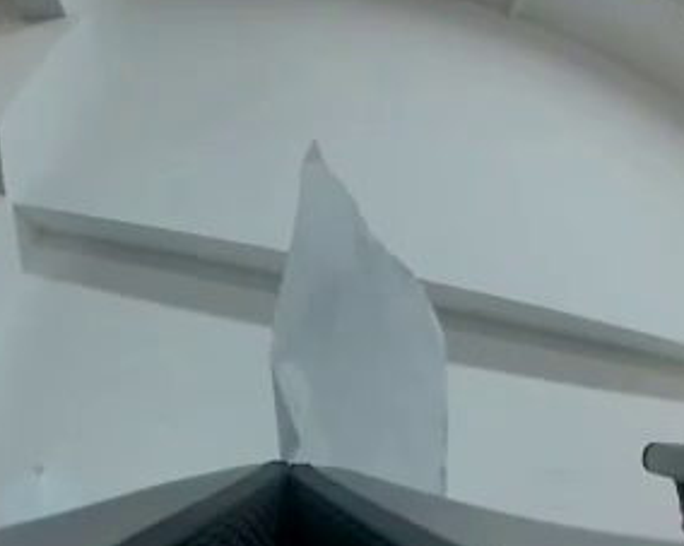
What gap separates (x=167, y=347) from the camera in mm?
862

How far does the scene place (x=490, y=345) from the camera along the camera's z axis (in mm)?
1028

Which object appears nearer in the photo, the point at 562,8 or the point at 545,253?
the point at 545,253

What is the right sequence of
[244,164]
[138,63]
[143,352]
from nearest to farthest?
[143,352], [244,164], [138,63]

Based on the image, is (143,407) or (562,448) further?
(562,448)

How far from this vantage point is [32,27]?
0.826 metres

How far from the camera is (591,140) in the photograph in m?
1.302

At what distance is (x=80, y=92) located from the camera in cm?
95.3

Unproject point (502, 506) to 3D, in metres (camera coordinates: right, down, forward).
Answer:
(0.448, 0.613, 0.852)

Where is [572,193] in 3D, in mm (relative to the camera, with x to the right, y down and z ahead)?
(772, -266, 1143)

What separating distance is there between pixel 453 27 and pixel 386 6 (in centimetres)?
30.8

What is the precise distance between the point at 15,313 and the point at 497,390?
4.627ft

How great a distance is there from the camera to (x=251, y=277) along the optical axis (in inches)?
38.67

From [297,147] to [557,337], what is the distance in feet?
3.195

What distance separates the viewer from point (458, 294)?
3.089 feet

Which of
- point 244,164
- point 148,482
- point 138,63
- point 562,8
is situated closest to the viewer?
point 148,482

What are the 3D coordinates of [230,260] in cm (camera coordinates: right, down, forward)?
(-30.0, -3.4, 94.7)

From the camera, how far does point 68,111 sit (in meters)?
0.915

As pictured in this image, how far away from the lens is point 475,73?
131.5 centimetres

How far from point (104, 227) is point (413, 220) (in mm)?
826

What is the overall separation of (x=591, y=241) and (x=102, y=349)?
147.9cm

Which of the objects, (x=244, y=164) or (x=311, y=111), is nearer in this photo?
(x=244, y=164)

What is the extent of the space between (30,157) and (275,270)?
2.636 feet
